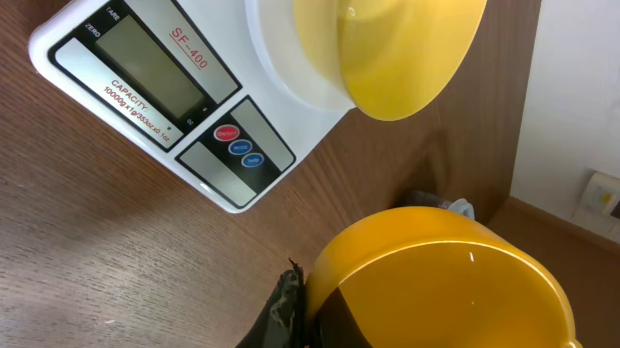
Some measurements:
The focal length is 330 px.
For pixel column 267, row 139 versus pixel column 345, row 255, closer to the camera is pixel column 345, row 255.
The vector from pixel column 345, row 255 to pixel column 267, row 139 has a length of 141 mm.
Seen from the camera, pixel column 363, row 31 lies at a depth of 196 mm.
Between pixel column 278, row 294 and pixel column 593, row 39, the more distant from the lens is pixel column 593, row 39.
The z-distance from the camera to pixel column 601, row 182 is 612 mm.
